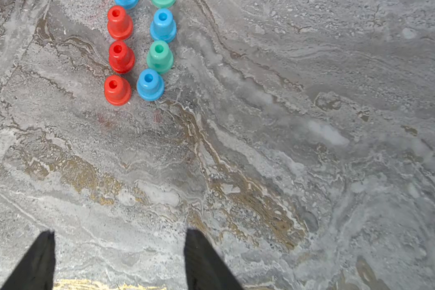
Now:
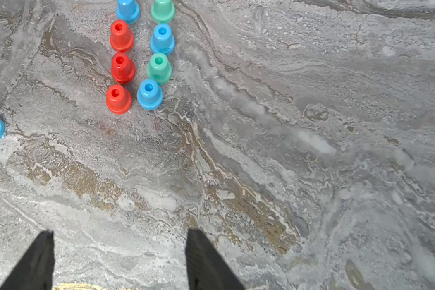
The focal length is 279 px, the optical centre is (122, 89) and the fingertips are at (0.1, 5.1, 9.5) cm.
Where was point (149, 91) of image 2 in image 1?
[149, 82]
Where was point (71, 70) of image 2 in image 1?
[67, 59]
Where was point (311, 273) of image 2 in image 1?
[320, 269]
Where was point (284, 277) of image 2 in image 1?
[291, 274]
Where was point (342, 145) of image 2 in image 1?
[355, 135]
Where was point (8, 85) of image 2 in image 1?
[3, 77]
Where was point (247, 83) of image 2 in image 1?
[254, 70]
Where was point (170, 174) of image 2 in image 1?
[172, 168]
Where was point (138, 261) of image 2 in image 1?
[140, 257]
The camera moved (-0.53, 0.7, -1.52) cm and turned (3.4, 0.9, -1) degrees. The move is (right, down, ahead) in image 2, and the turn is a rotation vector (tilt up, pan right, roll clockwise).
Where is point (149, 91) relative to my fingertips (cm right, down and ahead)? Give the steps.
Same point in image 1: (149, 82)
Lens distortion: small
Corrected for the turn = (149, 82) rotated by (-3.4, -0.9, 1) degrees = (145, 99)
Shift in y = 99 − 91 = 8 px, too small to triangulate
Estimated depth ≈ 26.5 cm
Right of the camera = (x − centre x) × depth ÷ focal length = (149 − 122) × 26.5 ÷ 279 = 2.6 cm
Down from the camera = (y − centre y) × depth ÷ focal length = (91 − 89) × 26.5 ÷ 279 = 0.2 cm
From the fingertips = (right, down, depth) − fingertips = (2.6, 0.2, 26.5) − (0.1, 5.1, 9.5) = (2.5, -4.9, 17.0) cm
Between the fingers? no
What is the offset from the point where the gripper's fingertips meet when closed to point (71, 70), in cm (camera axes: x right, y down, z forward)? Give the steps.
Same point in image 1: (67, 59)
Lens distortion: small
Corrected for the turn = (67, 59) rotated by (-3.4, -0.9, 1) degrees = (63, 75)
Shift in x = 63 − 71 = -8 px, too small to triangulate
Estimated depth ≈ 31.1 cm
Right of the camera = (x − centre x) × depth ÷ focal length = (71 − 122) × 31.1 ÷ 279 = -5.7 cm
Down from the camera = (y − centre y) × depth ÷ focal length = (70 − 89) × 31.1 ÷ 279 = -2.1 cm
From the fingertips = (right, down, depth) − fingertips = (-5.7, -2.1, 31.1) − (0.1, 5.1, 9.5) = (-5.8, -7.2, 21.6) cm
Between the fingers? no
